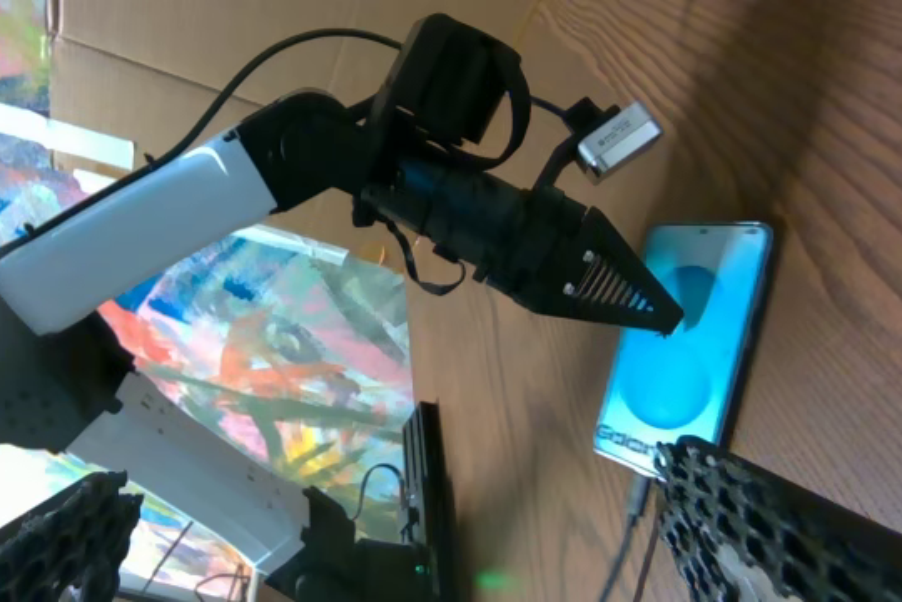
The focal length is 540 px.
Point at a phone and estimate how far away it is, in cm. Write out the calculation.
Location: (673, 387)
Endpoints: (650, 475), (717, 225)
Size in the image = √((717 − 650)² + (475 − 225)²) = 259 px
Actual size ≈ 14.3 cm
Depth = focal length × actual size / size in the image = 540 × 14.3 / 259 = 29.8 cm
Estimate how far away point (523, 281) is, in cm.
31.7
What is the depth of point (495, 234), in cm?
31.6
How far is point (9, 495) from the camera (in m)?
1.439
